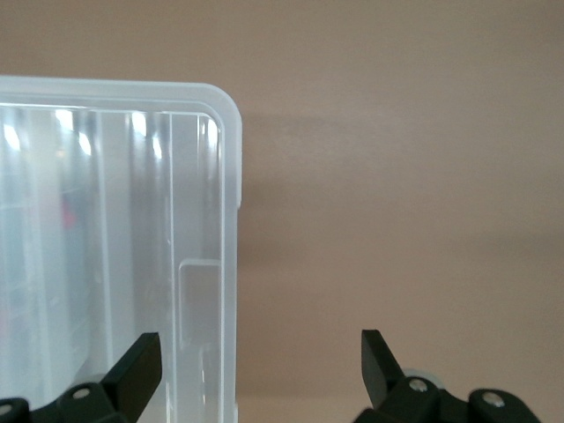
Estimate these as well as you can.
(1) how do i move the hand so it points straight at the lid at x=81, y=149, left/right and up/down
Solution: left 168 millimeters and up 100 millimeters
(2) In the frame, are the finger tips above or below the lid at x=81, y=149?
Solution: below
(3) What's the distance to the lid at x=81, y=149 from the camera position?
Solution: 300 millimeters
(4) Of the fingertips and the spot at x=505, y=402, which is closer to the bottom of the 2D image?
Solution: the spot at x=505, y=402
